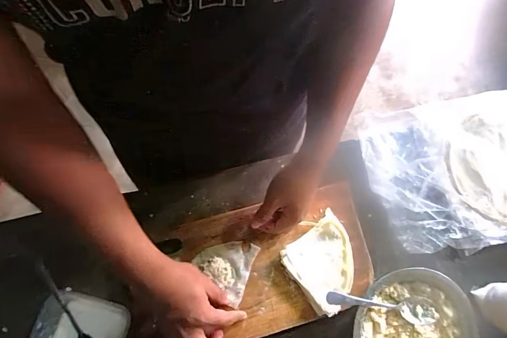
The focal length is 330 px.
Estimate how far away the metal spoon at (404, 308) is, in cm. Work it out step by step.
Edge pixels: (328, 291), (437, 318)
Real size across the view ≈ 16.5 cm
Apparent size = √((437 - 328)² + (318 - 291)²) = 112 px
Distance from the camera = focal length · real size / apparent size = 330 · 16.5 / 112 = 48.6 cm
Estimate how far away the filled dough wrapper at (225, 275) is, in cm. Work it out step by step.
Edge pixels: (252, 243), (229, 307)
Real size across the view ≈ 10.2 cm
Apparent size = √((252 - 229)² + (307 - 243)²) = 68 px
Distance from the camera = focal length · real size / apparent size = 330 · 10.2 / 68 = 49.5 cm
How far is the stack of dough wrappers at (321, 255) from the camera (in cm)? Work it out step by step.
Edge pixels: (287, 244), (337, 313)
Real size across the view ≈ 13.0 cm
Apparent size = √((337 - 287)² + (313 - 244)²) = 85 px
Distance from the camera = focal length · real size / apparent size = 330 · 13.0 / 85 = 50.5 cm
